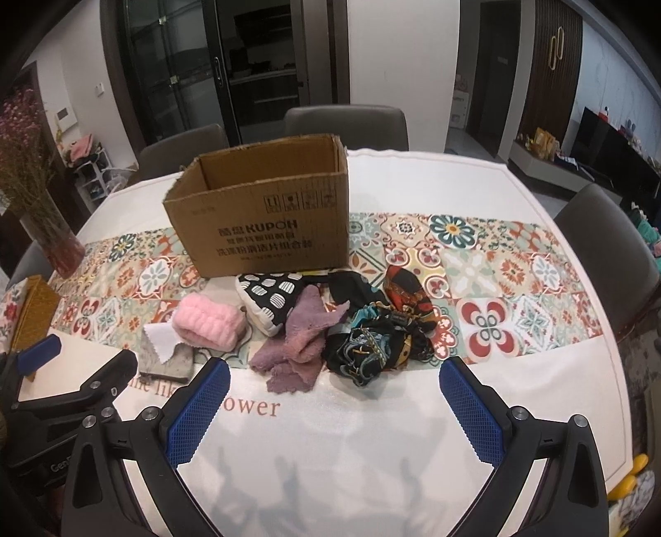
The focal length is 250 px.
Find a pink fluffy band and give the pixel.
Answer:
(208, 324)

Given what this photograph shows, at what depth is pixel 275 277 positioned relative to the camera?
1.044 feet

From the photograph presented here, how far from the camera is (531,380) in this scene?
0.249m

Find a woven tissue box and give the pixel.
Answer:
[29,313]

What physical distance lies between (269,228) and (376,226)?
20.3cm

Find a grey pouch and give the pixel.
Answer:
[167, 355]

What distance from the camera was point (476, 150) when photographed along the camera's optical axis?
7.798ft

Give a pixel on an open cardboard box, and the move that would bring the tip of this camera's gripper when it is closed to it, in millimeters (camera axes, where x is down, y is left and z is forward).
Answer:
(264, 214), offset (-119, 84, 156)

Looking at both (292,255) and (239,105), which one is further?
(239,105)

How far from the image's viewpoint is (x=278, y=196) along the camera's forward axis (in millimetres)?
268

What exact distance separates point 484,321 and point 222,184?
0.469 m

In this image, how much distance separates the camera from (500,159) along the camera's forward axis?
7.004 ft

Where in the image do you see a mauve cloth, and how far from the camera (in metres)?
(297, 343), 0.254 metres

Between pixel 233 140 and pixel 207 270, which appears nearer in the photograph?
pixel 207 270

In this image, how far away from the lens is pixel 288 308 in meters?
0.294

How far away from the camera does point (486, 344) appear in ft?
0.949

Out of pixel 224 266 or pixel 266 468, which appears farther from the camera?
pixel 224 266

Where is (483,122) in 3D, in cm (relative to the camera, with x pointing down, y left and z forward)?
(-208.3, -192.7, 236.9)

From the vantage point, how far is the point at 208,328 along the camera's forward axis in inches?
10.64

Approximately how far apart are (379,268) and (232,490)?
358 mm

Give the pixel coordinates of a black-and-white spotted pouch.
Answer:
(270, 295)

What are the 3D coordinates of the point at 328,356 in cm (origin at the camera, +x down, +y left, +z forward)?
(7.8, 0.6, 26.9)

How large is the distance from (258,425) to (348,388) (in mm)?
111
